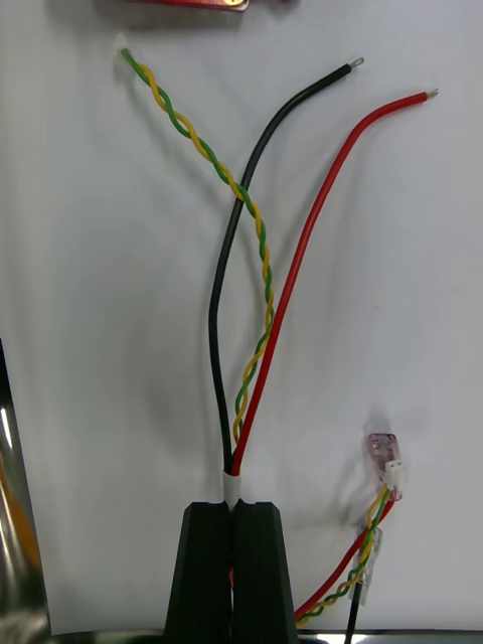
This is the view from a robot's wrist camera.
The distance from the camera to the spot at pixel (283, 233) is 97 mm.
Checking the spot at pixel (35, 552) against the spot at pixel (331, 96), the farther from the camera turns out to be the spot at pixel (35, 552).
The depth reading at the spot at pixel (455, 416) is 115 mm.
